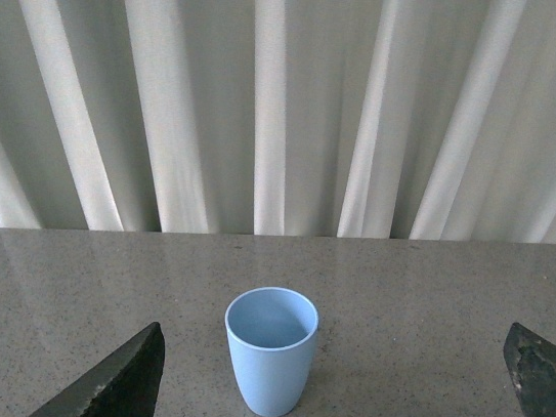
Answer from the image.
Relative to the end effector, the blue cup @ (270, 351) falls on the left.
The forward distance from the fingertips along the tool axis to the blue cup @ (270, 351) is 15 centimeters.
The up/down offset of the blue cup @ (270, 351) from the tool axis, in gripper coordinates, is 15 centimeters down.
